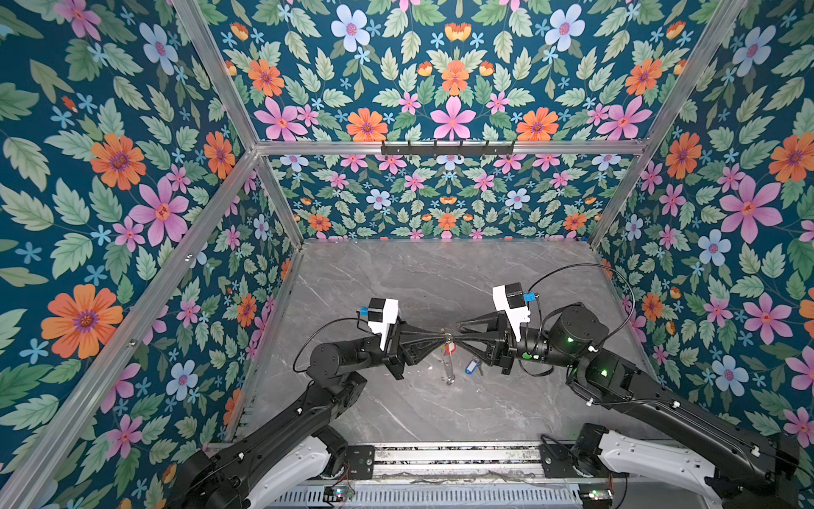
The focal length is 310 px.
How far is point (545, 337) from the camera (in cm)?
51.1
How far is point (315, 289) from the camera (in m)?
1.09
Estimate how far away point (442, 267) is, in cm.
115.2
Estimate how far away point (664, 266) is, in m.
0.91
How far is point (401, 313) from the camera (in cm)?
102.9
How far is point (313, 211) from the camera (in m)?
1.16
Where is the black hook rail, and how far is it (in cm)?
(461, 150), 94.1 cm
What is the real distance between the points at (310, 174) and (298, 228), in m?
0.28
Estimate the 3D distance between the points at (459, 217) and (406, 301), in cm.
38.4
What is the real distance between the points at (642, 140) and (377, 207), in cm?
87.8
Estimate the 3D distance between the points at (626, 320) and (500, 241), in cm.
52.2
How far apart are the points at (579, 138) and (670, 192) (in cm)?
30.0
